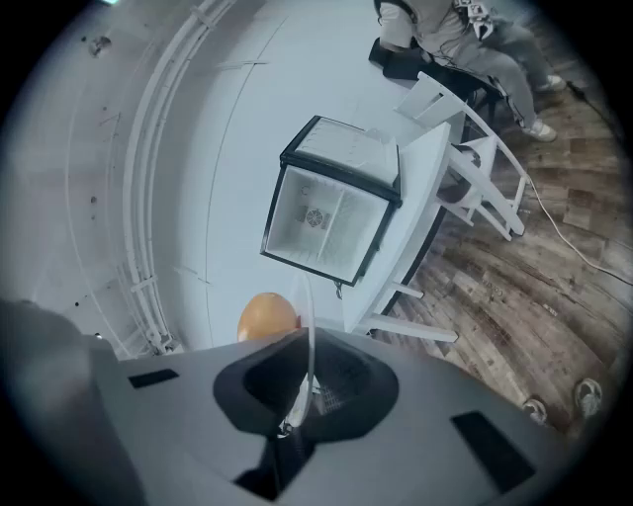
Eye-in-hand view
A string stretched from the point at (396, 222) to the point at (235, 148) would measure 56 inches.
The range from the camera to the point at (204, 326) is 76 inches.
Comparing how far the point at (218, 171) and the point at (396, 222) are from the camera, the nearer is the point at (396, 222).
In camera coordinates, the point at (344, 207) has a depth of 29 inches.
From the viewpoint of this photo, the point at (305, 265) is 26 inches away.
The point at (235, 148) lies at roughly 43 inches from the camera.
